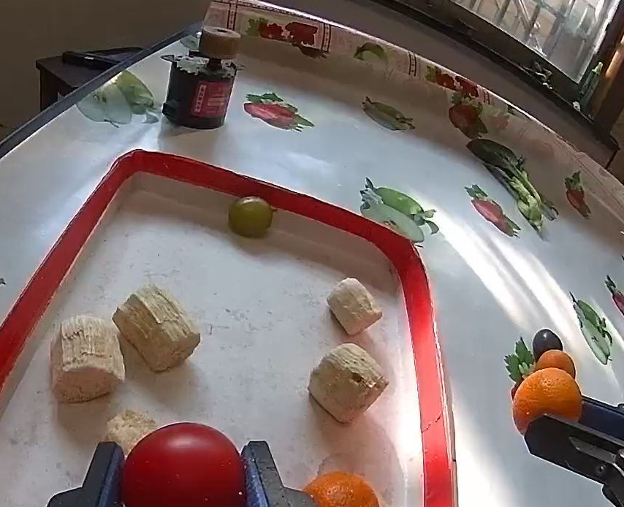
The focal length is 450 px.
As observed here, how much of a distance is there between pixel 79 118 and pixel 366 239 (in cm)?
23.5

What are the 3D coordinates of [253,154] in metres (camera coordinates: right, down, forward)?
(-0.048, -0.087, 0.387)

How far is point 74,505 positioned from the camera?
0.074m

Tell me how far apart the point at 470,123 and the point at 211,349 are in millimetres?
626

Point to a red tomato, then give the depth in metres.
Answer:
(182, 488), 0.092 metres

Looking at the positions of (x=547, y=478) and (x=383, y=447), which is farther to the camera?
(x=547, y=478)

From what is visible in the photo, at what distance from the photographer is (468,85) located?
61.1cm

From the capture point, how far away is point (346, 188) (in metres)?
0.399

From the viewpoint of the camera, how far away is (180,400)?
18.7 cm

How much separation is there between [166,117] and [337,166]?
0.163 meters

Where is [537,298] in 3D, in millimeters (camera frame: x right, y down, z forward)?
(229, 32, 410)

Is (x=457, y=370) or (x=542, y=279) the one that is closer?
(x=457, y=370)

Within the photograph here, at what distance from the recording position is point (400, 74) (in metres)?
0.599

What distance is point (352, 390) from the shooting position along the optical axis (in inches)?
7.75

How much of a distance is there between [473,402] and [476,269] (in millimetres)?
149

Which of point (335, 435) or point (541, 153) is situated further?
point (541, 153)

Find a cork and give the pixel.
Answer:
(219, 43)

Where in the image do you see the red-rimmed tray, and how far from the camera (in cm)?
(433, 383), 23.1 cm

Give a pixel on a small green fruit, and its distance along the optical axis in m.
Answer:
[250,215], 0.285 m

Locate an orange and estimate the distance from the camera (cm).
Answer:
(347,503), 15.0 cm

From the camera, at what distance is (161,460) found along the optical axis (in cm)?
9.4

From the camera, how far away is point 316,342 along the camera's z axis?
247 millimetres
